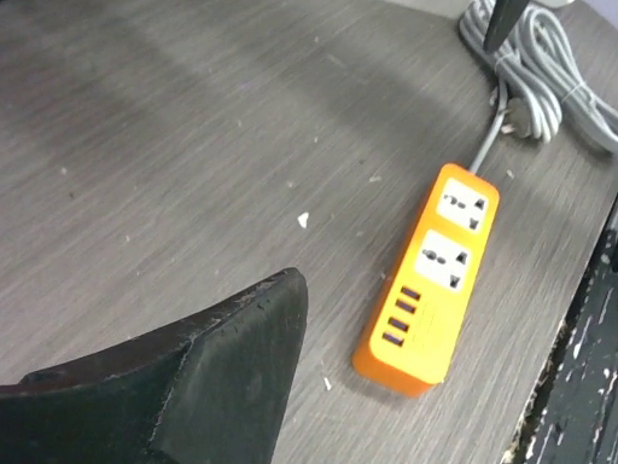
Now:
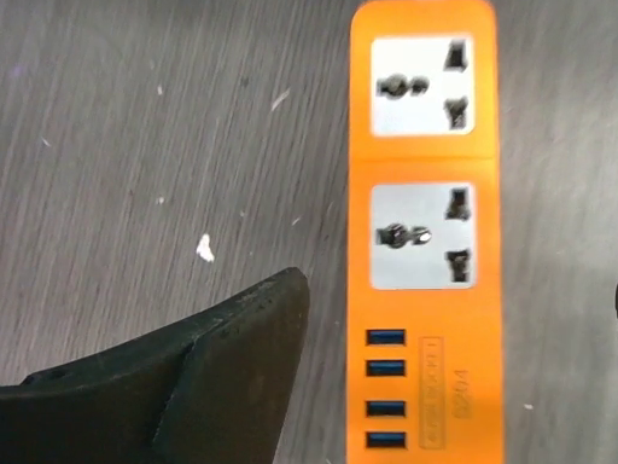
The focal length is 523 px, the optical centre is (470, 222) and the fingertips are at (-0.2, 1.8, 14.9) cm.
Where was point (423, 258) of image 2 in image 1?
[440, 270]
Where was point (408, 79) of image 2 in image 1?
[457, 200]
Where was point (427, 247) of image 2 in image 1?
[443, 266]
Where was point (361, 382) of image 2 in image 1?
[391, 307]
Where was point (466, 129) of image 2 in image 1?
[475, 232]
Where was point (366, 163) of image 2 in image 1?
[428, 220]
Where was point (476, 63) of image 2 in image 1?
[486, 211]
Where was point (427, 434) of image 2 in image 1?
[414, 345]
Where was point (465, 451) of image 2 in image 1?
[429, 360]
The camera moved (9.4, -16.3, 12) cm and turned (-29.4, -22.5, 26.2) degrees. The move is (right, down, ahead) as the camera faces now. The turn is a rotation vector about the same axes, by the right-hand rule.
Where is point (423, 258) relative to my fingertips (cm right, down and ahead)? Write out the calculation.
Match in image 1: (440, 270)
Lens distortion: small
Corrected for the turn = (440, 270) rotated by (29.4, 22.5, -26.2) degrees = (616, -55)
Disparity in y = -55 − 258 = -313 px
Pixels from centre = -55 − 222 = -277 px
Depth = (focal length × move down − pixels from centre × move ahead) ÷ disparity = (523 × (-16.3) − (-277) × 12) ÷ (-313) = (-8524.9 − (-3324)) ÷ (-313) = -5200.9 ÷ (-313) = 16.6 cm
Right of the camera = (x − centre x) × depth ÷ focal length = (423 − 470) × 16.6 ÷ 523 = -1.5 cm
Down from the camera = (y − centre y) × depth ÷ focal length = (258 − 222) × 16.6 ÷ 523 = 1.1 cm
Offset = (right, down, depth) − fingertips = (-1.5, 1.1, 16.6) − (-0.2, 1.8, 14.9) = (-1.3, -0.7, 1.7) cm
Between the fingers? no
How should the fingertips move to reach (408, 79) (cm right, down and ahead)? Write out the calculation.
Match in image 1: (457, 200)
Lens distortion: small
Corrected for the turn = (457, 200) rotated by (29.4, 22.5, -26.2) degrees = (601, -153)
Disparity in y = -153 − 79 = -232 px
Pixels from centre = -153 − 222 = -375 px
Depth = (focal length × move down − pixels from centre × move ahead) ÷ disparity = (523 × (-16.3) − (-375) × 12) ÷ (-232) = (-8524.9 − (-4500)) ÷ (-232) = -4024.9 ÷ (-232) = 17.3 cm
Right of the camera = (x − centre x) × depth ÷ focal length = (408 − 470) × 17.3 ÷ 523 = -2.1 cm
Down from the camera = (y − centre y) × depth ÷ focal length = (79 − 222) × 17.3 ÷ 523 = -4.7 cm
Offset = (right, down, depth) − fingertips = (-2.1, -4.7, 17.3) − (-0.2, 1.8, 14.9) = (-1.9, -6.5, 2.4) cm
Between the fingers? no
